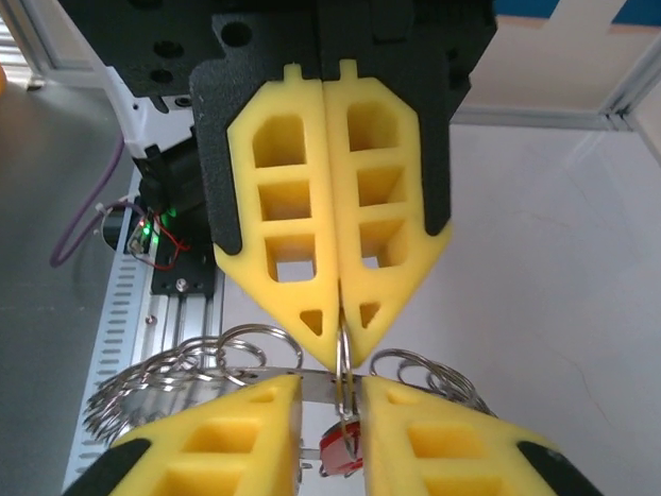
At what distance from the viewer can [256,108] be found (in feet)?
0.270

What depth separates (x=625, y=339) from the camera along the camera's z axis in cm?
51.4

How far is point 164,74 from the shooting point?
106 mm

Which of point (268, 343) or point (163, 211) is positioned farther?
point (268, 343)

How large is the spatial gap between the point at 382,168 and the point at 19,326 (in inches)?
19.34

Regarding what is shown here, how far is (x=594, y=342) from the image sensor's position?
1.662ft

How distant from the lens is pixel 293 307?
0.290ft

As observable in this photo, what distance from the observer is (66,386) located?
40.8 centimetres

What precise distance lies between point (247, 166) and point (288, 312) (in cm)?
3.1

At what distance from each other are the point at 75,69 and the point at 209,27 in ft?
2.284

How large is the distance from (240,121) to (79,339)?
44.5 centimetres

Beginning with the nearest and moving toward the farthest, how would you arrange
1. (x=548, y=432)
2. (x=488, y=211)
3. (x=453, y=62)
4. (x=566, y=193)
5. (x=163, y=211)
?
(x=453, y=62) → (x=163, y=211) → (x=548, y=432) → (x=488, y=211) → (x=566, y=193)

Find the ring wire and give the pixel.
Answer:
[344, 376]

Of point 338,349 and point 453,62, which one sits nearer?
point 338,349

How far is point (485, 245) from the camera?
56.5 cm

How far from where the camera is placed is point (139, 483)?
0.178 feet

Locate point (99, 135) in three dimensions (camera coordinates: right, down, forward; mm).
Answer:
(-325, -159, 579)

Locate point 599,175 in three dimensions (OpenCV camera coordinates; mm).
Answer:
(433, -116, 668)
